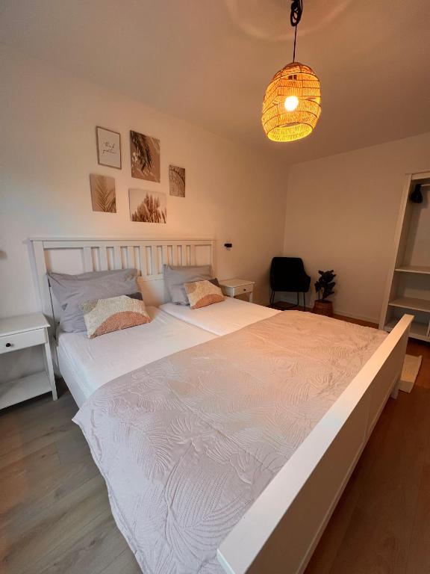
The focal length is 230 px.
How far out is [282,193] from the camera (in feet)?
13.2

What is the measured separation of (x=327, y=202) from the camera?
3682 mm

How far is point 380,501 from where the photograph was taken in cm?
117

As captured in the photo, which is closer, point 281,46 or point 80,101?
point 281,46

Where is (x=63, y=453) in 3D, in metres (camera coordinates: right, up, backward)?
(-0.90, -0.98, -1.39)

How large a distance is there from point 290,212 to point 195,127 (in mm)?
2229

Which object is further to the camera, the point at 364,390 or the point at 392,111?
the point at 392,111

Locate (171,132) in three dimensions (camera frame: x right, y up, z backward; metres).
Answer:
(-0.45, 1.59, -2.43)

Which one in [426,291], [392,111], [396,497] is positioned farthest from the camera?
[426,291]

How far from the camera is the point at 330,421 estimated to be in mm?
792

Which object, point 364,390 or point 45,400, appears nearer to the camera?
point 364,390

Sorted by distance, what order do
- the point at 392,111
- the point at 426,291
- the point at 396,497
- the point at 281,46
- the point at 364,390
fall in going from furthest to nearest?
the point at 426,291 > the point at 392,111 > the point at 281,46 > the point at 396,497 > the point at 364,390

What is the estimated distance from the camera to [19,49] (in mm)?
1574

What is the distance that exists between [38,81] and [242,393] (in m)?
2.47

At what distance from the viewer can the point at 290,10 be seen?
128cm

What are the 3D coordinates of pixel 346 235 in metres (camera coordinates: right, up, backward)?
(2.00, 0.79, -3.56)

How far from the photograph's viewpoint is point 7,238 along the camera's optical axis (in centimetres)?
171

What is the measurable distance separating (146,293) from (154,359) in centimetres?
121

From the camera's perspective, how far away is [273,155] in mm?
3559

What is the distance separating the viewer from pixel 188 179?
268 cm

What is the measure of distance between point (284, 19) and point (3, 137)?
193 cm

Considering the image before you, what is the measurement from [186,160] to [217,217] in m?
0.77

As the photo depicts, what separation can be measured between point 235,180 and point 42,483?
3.37 m
